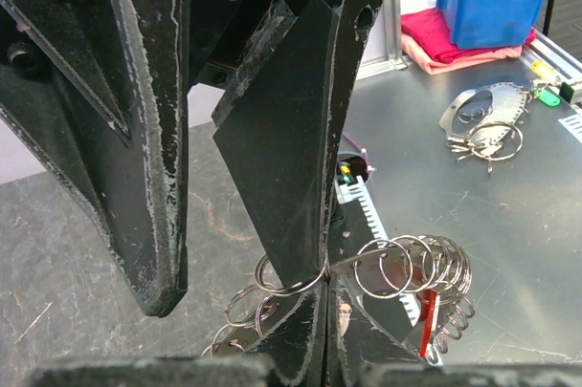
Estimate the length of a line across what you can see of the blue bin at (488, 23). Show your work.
Actual size ≈ 15.2 cm
Opposite edges: (448, 24), (532, 24)
Size in pixels = 532 - 448 = 84 px
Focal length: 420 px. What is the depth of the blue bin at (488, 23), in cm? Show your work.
Distance = focal length · actual size / size in pixels = 420 · 15.2 / 84 = 76.0 cm
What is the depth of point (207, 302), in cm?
56.4
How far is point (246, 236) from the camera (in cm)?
62.9
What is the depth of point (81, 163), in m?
0.097
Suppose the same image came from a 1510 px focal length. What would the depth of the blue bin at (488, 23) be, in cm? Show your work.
Distance = focal length · actual size / size in pixels = 1510 · 15.2 / 84 = 273.2 cm
